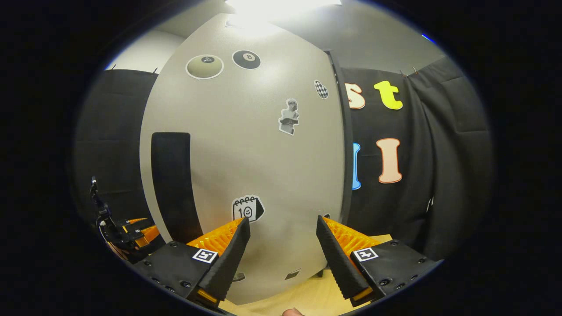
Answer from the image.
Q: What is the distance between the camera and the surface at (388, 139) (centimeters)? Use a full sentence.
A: The estimated depth of the surface at (388, 139) from the camera is 65.1 cm.
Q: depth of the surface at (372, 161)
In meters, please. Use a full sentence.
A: The surface at (372, 161) is at a depth of 0.691 m.
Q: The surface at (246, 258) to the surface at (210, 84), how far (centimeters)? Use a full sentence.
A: Measured in 3D, the distance from the surface at (246, 258) to the surface at (210, 84) is 23.8 cm.
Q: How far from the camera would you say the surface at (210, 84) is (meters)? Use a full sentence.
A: The range from the camera to the surface at (210, 84) is 0.111 m.
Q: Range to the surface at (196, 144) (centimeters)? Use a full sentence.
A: The range from the camera to the surface at (196, 144) is 10.9 cm.
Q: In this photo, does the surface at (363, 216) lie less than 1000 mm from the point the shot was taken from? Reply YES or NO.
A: YES
